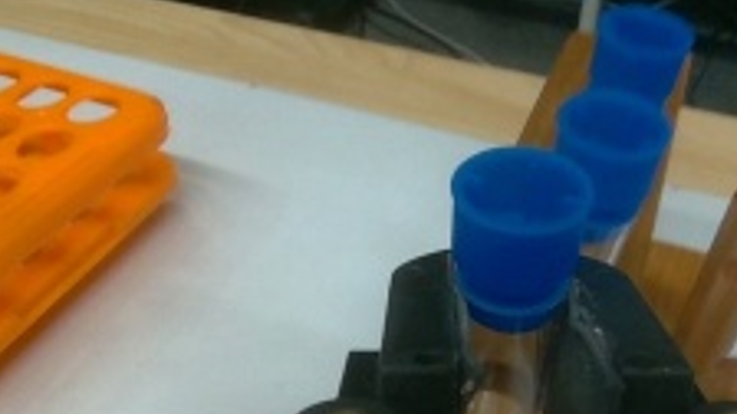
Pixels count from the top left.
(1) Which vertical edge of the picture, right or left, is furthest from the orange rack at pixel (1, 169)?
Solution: right
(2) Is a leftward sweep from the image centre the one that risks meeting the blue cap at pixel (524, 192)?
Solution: no
